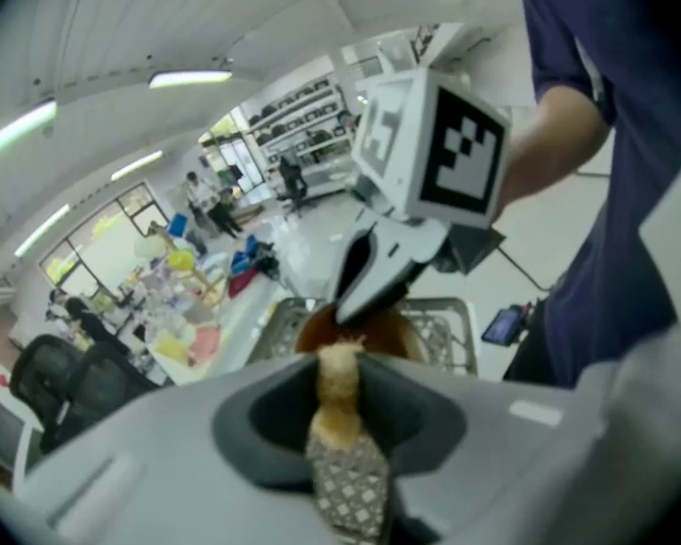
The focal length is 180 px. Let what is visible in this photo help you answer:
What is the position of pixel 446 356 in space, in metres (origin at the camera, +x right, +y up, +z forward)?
(0.244, -0.197, 0.380)

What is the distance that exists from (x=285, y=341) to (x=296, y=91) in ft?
11.651

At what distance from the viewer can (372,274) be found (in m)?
0.134

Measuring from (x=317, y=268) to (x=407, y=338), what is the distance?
1762 mm

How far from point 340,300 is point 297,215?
3.194m

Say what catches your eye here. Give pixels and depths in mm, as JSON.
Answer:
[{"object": "loofah", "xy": [336, 371], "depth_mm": 94}]

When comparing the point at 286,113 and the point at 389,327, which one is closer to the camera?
the point at 389,327

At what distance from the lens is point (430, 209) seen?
0.075 metres

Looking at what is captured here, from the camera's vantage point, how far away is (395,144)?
7.4 cm

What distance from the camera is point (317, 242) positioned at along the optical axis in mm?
2239

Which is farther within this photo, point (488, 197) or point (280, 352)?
point (280, 352)

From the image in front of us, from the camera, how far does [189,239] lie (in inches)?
80.31

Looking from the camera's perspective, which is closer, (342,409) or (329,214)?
(342,409)

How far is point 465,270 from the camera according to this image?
0.105 m

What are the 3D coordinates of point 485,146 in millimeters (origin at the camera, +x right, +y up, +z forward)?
(71, 60, 65)

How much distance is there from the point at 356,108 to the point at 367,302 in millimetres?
3546

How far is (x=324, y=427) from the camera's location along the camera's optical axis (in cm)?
8.4

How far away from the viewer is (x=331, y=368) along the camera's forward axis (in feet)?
0.314
